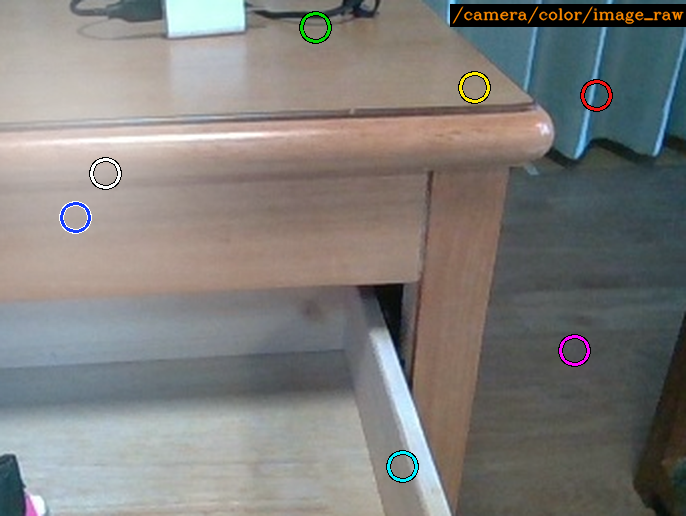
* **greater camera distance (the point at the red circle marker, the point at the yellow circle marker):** the point at the red circle marker
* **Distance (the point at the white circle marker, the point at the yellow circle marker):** 18 centimeters
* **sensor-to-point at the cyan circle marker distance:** 37 centimeters
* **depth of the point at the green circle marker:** 51 centimeters
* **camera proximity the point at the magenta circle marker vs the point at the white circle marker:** the point at the white circle marker
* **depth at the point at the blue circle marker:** 36 centimeters
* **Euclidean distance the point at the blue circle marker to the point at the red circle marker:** 151 centimeters
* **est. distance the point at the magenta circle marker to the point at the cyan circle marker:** 75 centimeters
